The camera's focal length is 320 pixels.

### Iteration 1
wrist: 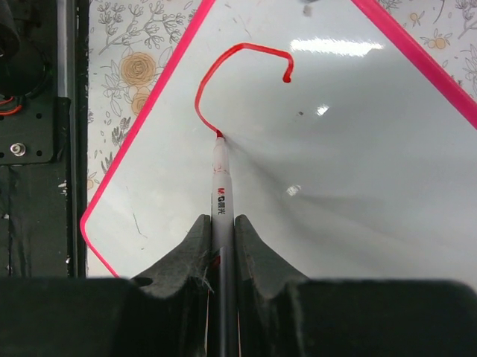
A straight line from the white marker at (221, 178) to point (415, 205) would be 3.4 inches long.

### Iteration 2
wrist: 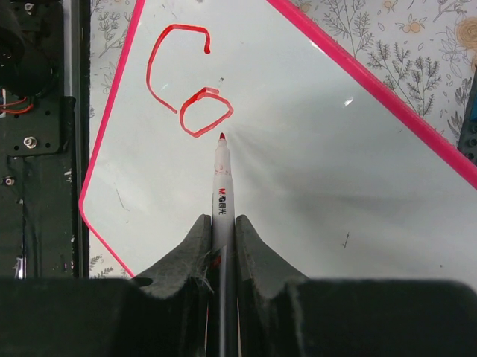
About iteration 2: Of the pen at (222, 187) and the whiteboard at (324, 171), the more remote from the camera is the whiteboard.
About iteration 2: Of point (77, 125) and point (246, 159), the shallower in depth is point (246, 159).
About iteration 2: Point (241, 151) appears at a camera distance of 7.8 inches.
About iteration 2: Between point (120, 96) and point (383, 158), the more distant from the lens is point (120, 96).
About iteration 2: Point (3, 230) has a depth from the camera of 14.6 inches.
